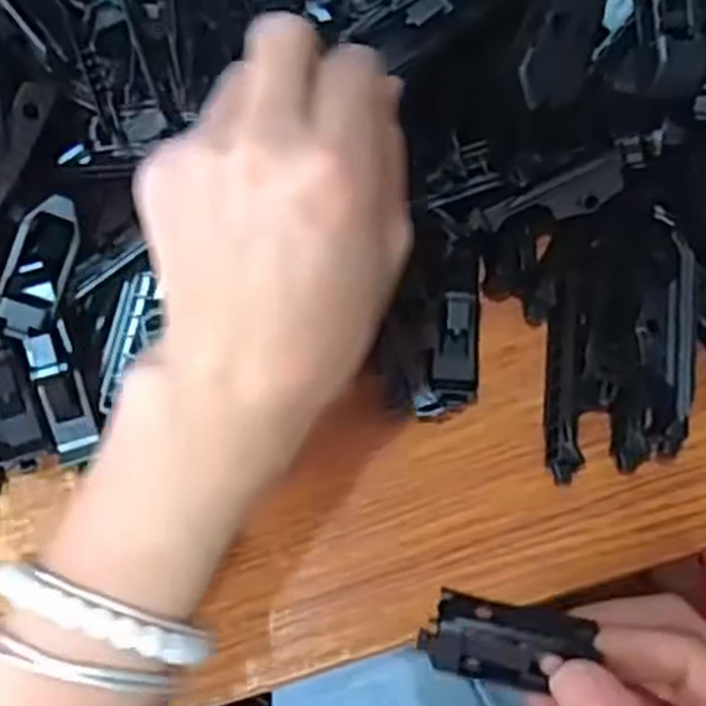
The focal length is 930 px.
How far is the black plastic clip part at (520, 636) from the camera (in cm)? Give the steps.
Endpoints: (420, 632), (600, 658)
Physical size ≈ 5.4 cm
Size in the image = √((600 - 420)² + (658 - 632)²) = 182 px
Depth = focal length × physical size / size in the image = 930 × 5.4 / 182 = 27.6 cm
